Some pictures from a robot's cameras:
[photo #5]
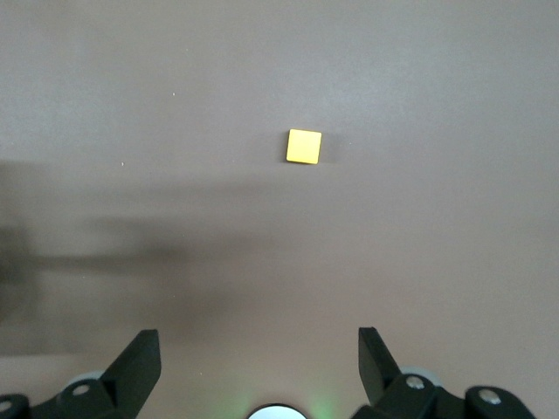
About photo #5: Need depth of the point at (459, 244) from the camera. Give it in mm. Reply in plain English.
Along the camera's viewing axis, the point at (459, 244) is 614 mm out.
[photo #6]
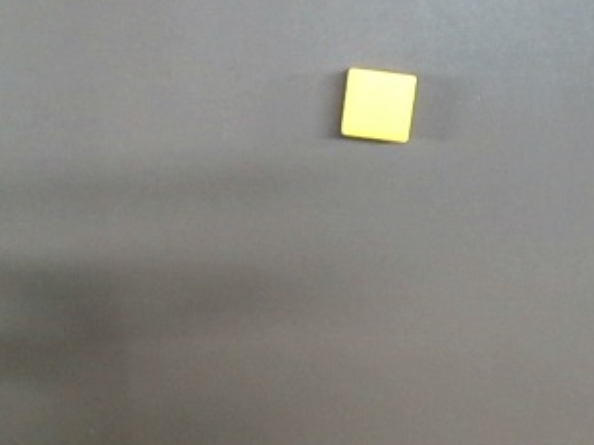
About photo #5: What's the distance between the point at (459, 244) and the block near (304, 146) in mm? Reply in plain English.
Going straight from the point at (459, 244) to the block near (304, 146) covers 341 mm.
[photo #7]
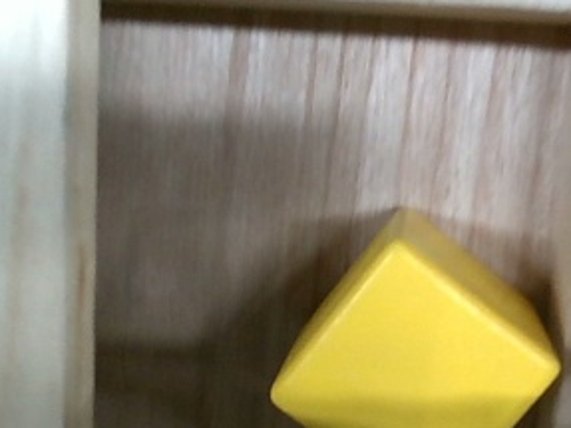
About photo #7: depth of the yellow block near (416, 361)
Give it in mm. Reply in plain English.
The camera sees the yellow block near (416, 361) at a depth of 168 mm.
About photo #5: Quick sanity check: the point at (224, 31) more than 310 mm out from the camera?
yes
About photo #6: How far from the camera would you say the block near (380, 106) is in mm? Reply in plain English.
Relative to the camera, the block near (380, 106) sits at a depth of 551 mm.
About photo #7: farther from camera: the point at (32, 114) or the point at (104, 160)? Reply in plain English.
For the point at (32, 114) versus the point at (104, 160), the deeper object is the point at (104, 160).
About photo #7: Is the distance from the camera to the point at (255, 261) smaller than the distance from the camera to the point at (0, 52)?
no
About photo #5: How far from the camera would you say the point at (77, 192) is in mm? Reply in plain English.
The distance from the camera to the point at (77, 192) is 609 mm.
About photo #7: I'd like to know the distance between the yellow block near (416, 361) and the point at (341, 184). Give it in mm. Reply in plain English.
As the crow flies, the yellow block near (416, 361) to the point at (341, 184) is 62 mm.
